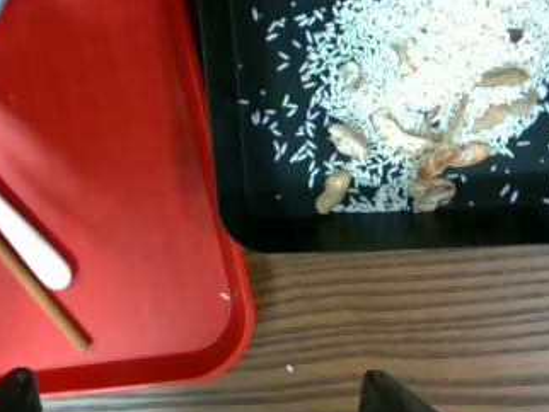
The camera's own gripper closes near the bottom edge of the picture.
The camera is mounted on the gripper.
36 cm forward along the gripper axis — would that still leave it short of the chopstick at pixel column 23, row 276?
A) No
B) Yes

A

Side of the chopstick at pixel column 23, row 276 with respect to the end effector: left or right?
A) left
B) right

A

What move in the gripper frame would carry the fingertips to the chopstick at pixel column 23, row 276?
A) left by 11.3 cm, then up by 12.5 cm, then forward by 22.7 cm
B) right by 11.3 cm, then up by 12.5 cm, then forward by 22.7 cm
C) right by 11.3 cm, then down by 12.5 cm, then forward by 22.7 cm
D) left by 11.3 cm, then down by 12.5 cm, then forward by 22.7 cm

D

